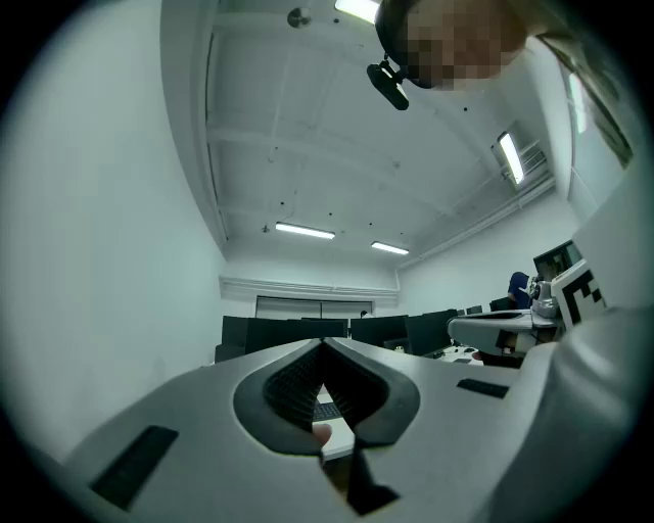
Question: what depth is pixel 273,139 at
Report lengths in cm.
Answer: Pixel 273,139 sits about 174.8 cm away.

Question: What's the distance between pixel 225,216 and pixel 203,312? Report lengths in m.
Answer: They're about 2.208 m apart.

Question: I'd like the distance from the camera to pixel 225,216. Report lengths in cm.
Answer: I'd estimate 319.6 cm.

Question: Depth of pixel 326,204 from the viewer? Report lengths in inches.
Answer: 125.5 in.

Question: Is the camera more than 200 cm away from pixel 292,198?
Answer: yes

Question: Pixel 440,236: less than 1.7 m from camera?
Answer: no

